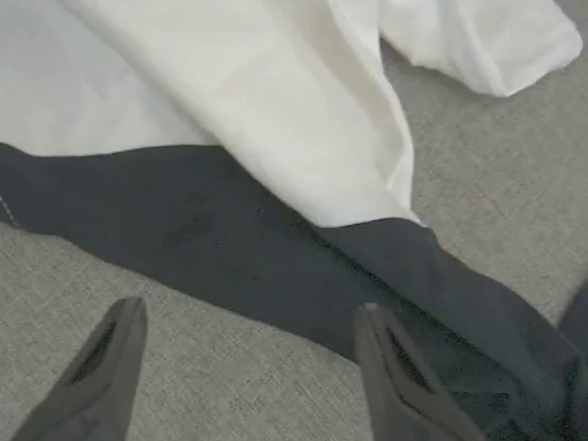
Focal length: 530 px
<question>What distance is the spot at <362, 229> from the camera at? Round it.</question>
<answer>21 centimeters.</answer>
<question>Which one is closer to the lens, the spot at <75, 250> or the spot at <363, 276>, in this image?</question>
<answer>The spot at <75, 250>.</answer>
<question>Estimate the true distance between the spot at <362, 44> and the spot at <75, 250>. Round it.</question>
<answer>14 centimeters.</answer>
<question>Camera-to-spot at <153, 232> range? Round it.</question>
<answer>19 centimeters.</answer>
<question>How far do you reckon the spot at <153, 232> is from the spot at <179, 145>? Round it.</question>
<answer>4 centimeters.</answer>
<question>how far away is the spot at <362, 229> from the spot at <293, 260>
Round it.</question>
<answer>3 centimeters.</answer>
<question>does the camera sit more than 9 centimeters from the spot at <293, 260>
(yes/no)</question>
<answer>Yes.</answer>
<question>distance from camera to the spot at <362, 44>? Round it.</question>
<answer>23 centimeters.</answer>
